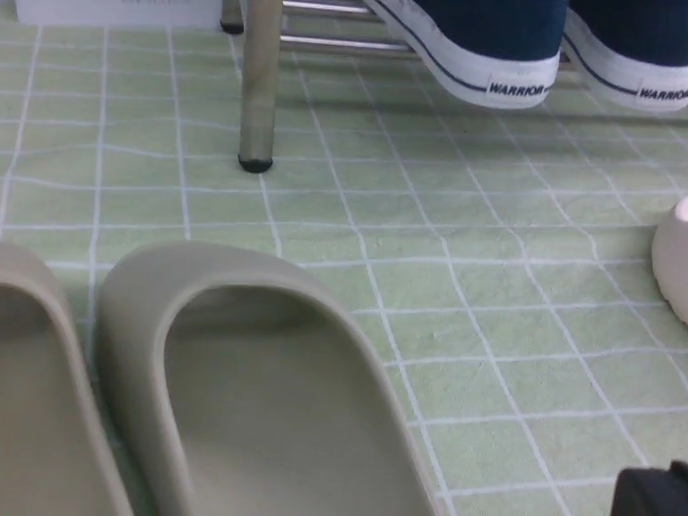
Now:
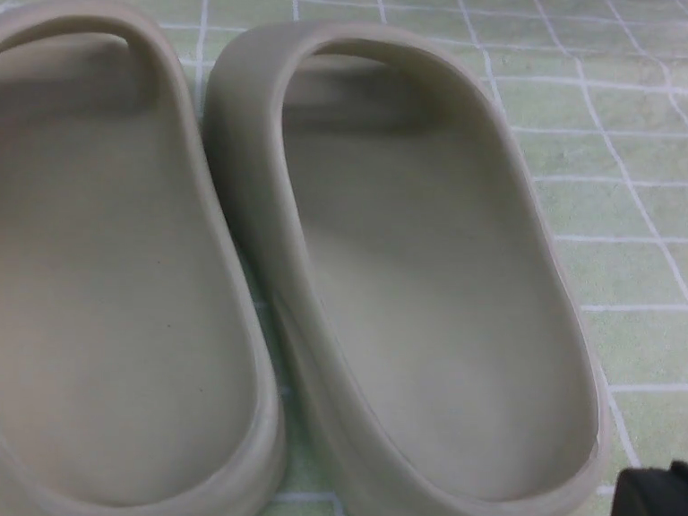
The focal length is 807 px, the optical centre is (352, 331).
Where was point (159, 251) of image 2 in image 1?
[51, 486]
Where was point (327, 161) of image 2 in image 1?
[213, 369]
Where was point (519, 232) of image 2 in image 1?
[386, 438]
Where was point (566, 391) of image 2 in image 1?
out of view
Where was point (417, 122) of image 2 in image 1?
[294, 329]
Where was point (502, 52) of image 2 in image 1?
[376, 233]
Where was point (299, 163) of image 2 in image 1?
[187, 372]
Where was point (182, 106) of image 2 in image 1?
[70, 346]
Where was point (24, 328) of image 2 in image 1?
out of view
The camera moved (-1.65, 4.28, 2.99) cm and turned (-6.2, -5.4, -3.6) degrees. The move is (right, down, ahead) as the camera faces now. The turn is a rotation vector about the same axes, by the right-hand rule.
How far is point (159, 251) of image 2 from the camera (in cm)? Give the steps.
Same point in image 1: (51, 486)
Lens distortion: small
Without the rotation = (51, 486) rotated by (6.2, 5.4, 3.6) degrees = (132, 378)
Parallax in y = 378 − 251 = 127 px
Pixels from centre = 378 − 331 = 47 px
Depth = (focal length × move down − pixels from centre × move ahead) / parallax = (807 × 4.28 − 47 × 2.99) / 127 = (3453.96 − 140.53) / 127 = 3313.43 / 127 = 26.1 cm
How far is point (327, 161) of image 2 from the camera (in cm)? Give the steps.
Same point in image 1: (213, 369)
Lens distortion: small
Without the rotation = (213, 369) rotated by (6.2, 5.4, 3.6) degrees = (291, 275)
Parallax in y = 275 − 161 = 114 px
Pixels from centre = 275 − 331 = -56 px
Depth = (focal length × move down − pixels from centre × move ahead) / parallax = (807 × 4.28 − (-56) × 2.99) / 114 = (3453.96 − (-167.44)) / 114 = 3621.4 / 114 = 31.8 cm
